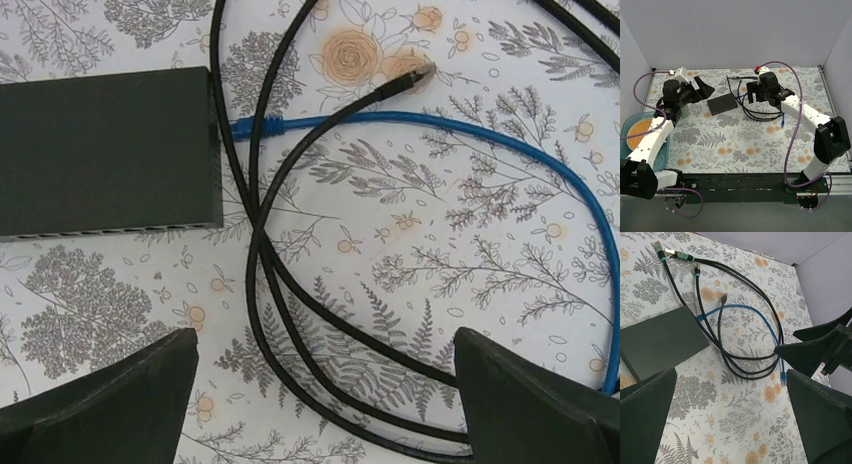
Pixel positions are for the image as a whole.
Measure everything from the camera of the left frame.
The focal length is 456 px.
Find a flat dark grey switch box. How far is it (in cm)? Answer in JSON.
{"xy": [92, 149], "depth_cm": 28.4}
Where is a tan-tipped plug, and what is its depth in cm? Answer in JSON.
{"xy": [415, 77], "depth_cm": 28.4}
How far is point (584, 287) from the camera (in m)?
0.288
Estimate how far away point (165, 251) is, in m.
0.305
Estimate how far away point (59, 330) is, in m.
0.308
